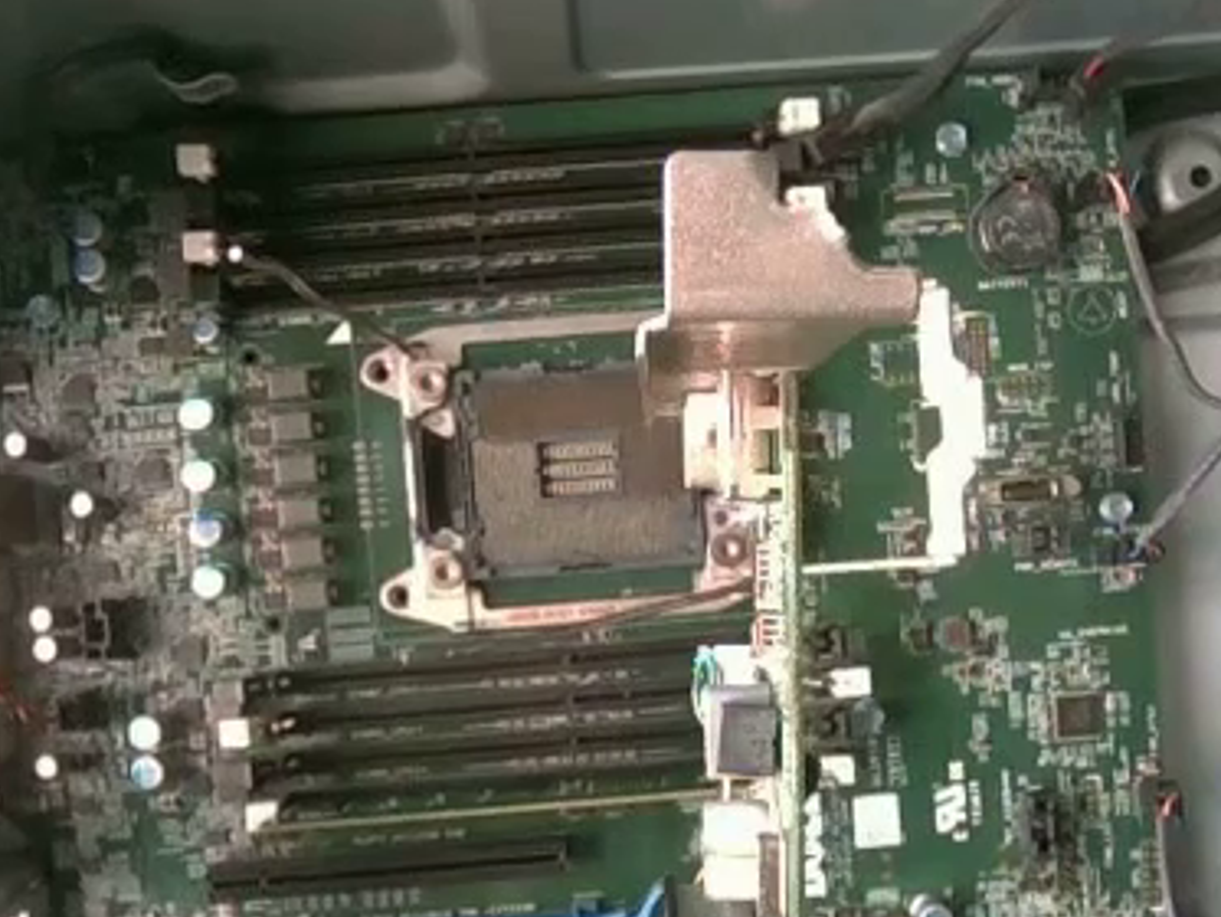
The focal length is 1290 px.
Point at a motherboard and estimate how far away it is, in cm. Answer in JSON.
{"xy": [437, 640], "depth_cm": 32.3}
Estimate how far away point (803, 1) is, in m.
0.278
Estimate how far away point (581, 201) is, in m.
0.318
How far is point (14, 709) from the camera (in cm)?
31.7
